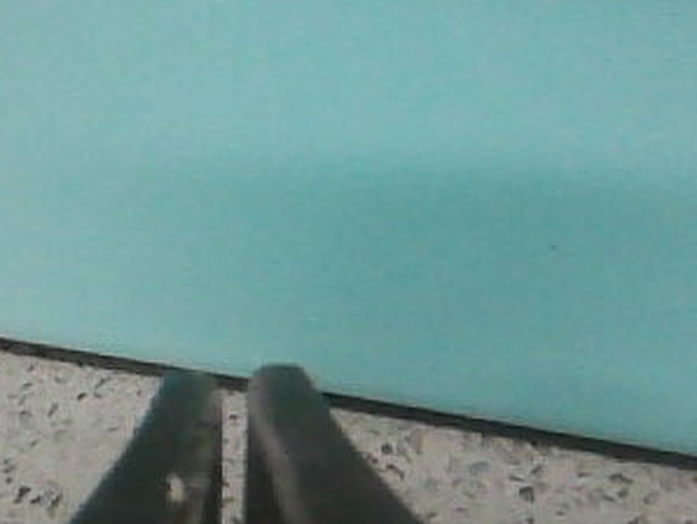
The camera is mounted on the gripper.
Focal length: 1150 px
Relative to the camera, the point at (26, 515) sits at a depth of 16 cm.
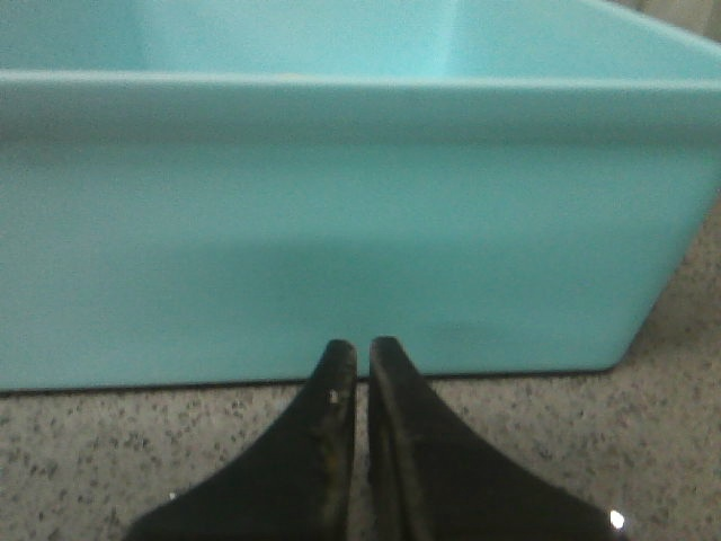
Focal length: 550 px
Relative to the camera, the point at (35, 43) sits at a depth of 26 cm.
